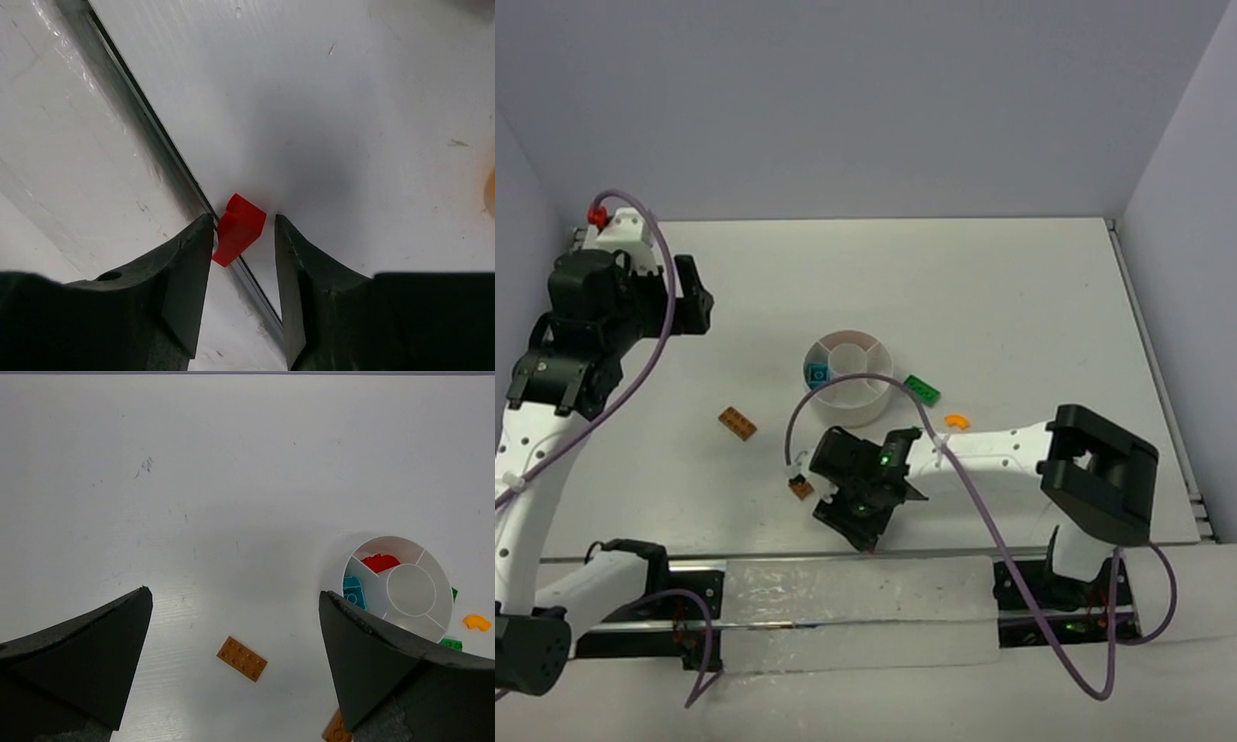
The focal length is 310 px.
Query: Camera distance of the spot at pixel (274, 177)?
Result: About 0.14m
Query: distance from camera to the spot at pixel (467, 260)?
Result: About 0.14m
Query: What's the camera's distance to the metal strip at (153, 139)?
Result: About 0.14m
